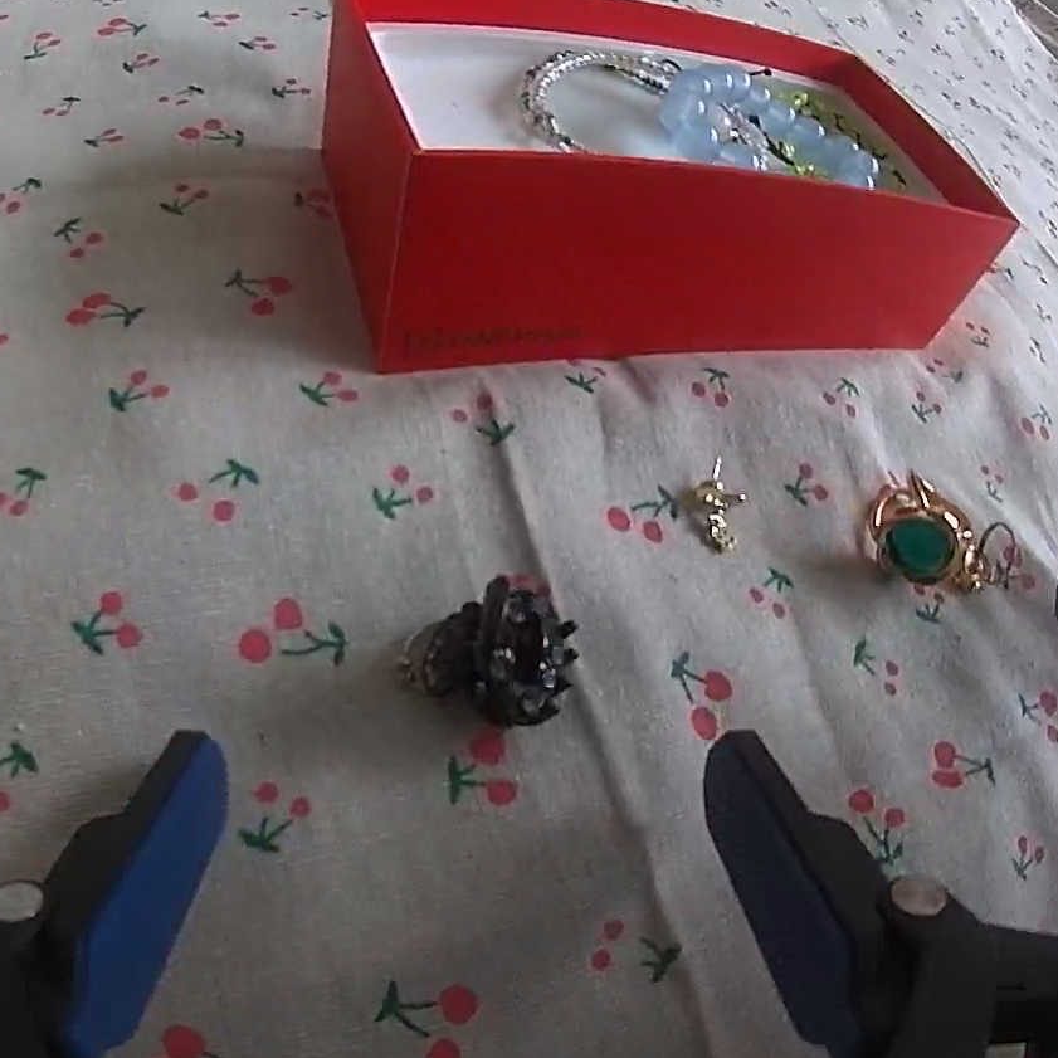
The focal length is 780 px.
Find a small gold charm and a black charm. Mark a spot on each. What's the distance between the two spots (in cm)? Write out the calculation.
Small gold charm: pixel (706, 500), depth ≈ 16.3 cm
Black charm: pixel (503, 647), depth ≈ 12.4 cm
Offset across the image ≈ 5.3 cm
Depth offset = 16.3 - 12.4 = 3.9 cm
Straight-line distance = sqrt(offset across the image^2 + depth offset^2) = sqrt(5.3^2 + 3.9^2) = 6.6 cm
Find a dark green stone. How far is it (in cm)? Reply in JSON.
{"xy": [916, 545], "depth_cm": 15.8}
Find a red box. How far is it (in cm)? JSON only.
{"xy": [531, 249], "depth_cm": 14.3}
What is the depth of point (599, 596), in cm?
14.6
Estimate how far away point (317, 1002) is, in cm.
10.1
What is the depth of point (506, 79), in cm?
17.4
